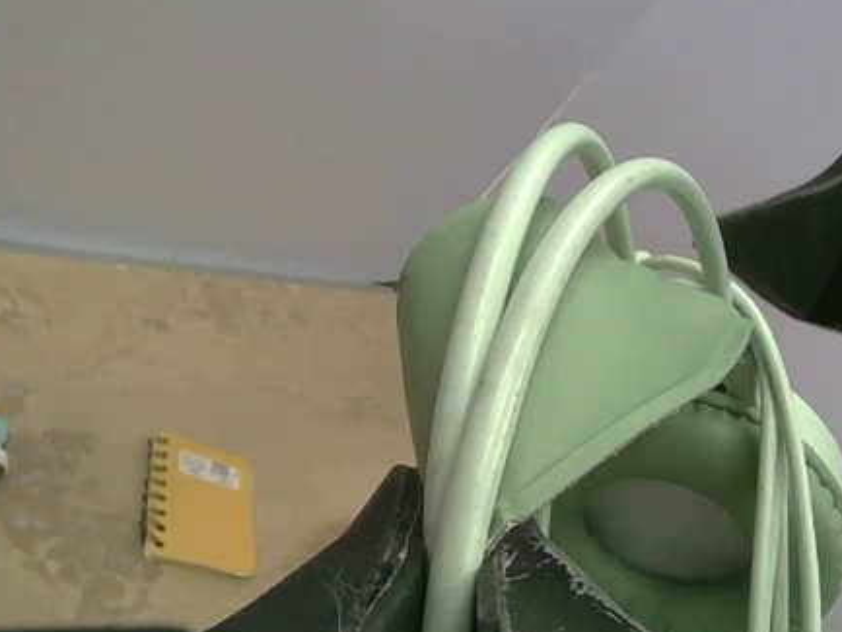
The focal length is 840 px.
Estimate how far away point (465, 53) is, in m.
0.824
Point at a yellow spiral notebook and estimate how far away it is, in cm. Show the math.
Location: (201, 491)
Edge pixels: (144, 500), (252, 509)
Apparent size = sqrt((252 - 144)^2 + (509 - 500)^2) = 108 px
True size: about 8.2 cm
Distance = focal length * true size / apparent size = 840 * 8.2 / 108 = 63.8 cm
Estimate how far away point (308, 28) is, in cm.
68.6
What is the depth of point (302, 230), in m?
0.894
